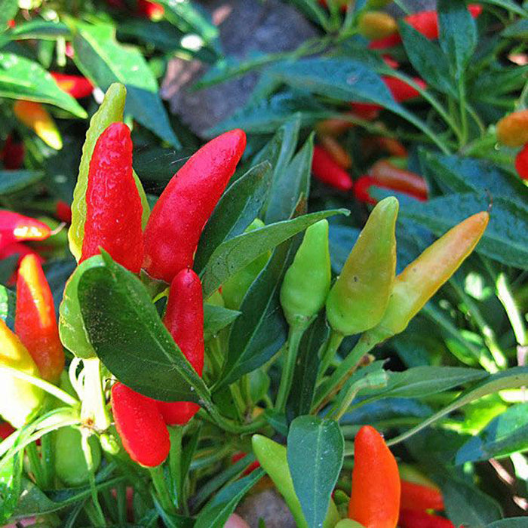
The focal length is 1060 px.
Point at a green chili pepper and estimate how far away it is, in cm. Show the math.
Pixel: (92, 136)
Edges: (78, 259), (115, 83)
Size in the image = sqrt((115 - 78)^2 + (259 - 83)^2) = 180 px
Actual size: about 3.6 cm
Depth = focal length * actual size / size in the image = 1060 * 3.6 / 180 = 21.2 cm
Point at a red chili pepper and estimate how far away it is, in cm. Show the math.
Pixel: (185, 337)
Edges: (180, 425), (188, 269)
Size in the image = sqrt((188 - 180)^2 + (425 - 269)^2) = 156 px
Actual size: about 3.1 cm
Depth = focal length * actual size / size in the image = 1060 * 3.1 / 156 = 21.1 cm
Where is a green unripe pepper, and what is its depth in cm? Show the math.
Pixel: (366, 274)
Edges: (345, 335), (393, 198)
Size in the image = sqrt((393 - 345)^2 + (335 - 198)^2) = 145 px
Actual size: about 3.2 cm
Depth = focal length * actual size / size in the image = 1060 * 3.2 / 145 = 23.4 cm
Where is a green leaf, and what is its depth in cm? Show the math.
Pixel: (135, 336)
Edges: (85, 271), (201, 404)
Size in the image = sqrt((201 - 85)^2 + (404 - 271)^2) = 176 px
Actual size: about 3.3 cm
Depth = focal length * actual size / size in the image = 1060 * 3.3 / 176 = 19.9 cm
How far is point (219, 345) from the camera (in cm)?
26.3
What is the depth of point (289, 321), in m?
0.255
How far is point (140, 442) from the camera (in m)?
0.216
